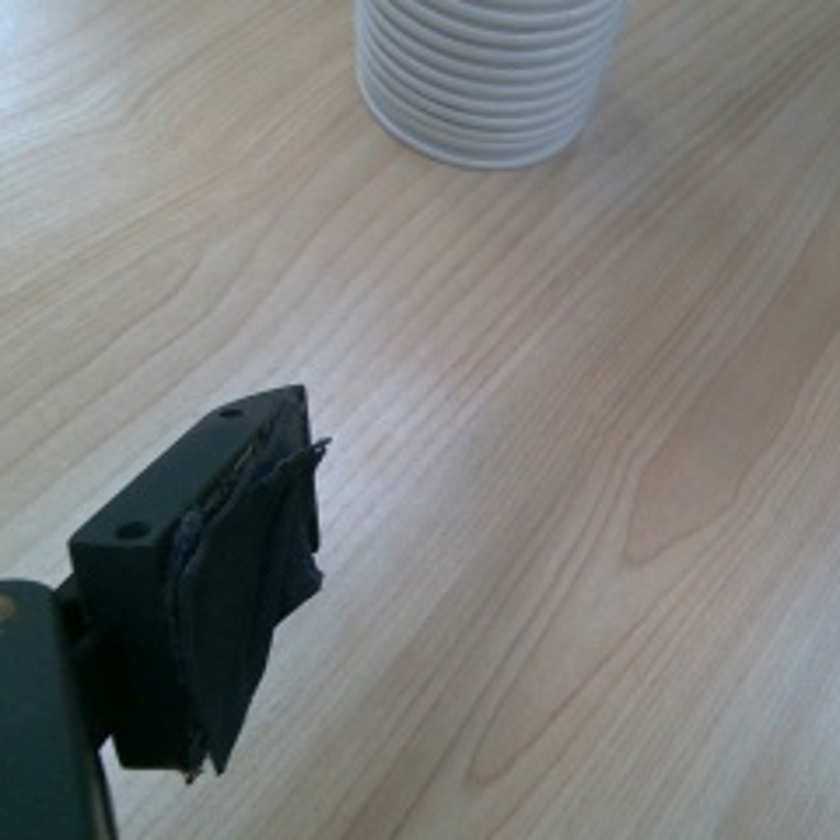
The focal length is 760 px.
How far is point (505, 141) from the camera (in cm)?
21.1
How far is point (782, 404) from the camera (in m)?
0.20
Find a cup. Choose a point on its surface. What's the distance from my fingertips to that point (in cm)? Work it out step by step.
Where the fingertips would meet: pixel (593, 470), depth ≈ 11.4 cm
Cup: pixel (481, 68), depth ≈ 18.8 cm
Ahead = object depth - fingertip depth = 18.8 - 11.4 = 7.4 cm
Right of the fingertips ≈ -2.1 cm
Down from the fingertips ≈ -9.5 cm
Straight-line distance = √(ahead² + right² + down²) = √(7.4² + (-2.1)² + (-9.5)²) = 12.2 cm
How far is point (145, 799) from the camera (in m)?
0.14
